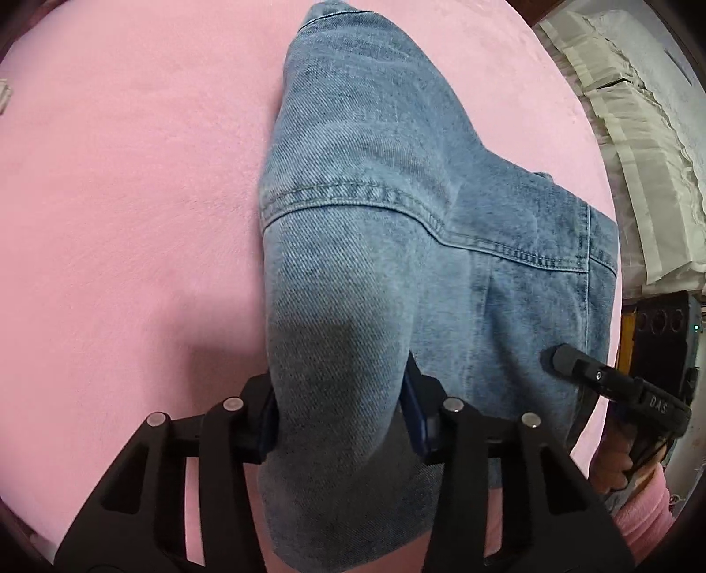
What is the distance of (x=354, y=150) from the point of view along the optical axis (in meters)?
0.10

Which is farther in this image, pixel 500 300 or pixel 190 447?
pixel 500 300

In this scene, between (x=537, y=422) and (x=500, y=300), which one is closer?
(x=537, y=422)

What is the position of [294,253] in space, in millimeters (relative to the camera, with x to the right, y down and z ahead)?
(-19, -11, 91)

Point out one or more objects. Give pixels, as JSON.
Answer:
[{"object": "pink blanket", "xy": [132, 199]}, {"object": "bed cover", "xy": [132, 220]}, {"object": "folded jeans", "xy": [375, 228]}]

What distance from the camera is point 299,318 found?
0.09 m

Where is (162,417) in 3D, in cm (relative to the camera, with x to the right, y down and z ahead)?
(-6.0, 4.3, 6.5)

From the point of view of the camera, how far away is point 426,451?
67 mm

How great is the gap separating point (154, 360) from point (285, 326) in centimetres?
11.1

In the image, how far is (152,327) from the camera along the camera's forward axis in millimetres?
131

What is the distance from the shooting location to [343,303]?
8.6 cm

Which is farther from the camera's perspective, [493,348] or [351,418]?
[493,348]

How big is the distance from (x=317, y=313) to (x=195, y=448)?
60 millimetres

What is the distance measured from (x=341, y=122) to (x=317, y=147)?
1.9 cm

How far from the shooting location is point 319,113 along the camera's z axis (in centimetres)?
10.6

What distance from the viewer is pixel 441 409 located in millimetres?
77

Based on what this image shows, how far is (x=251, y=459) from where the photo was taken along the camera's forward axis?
6.5 cm
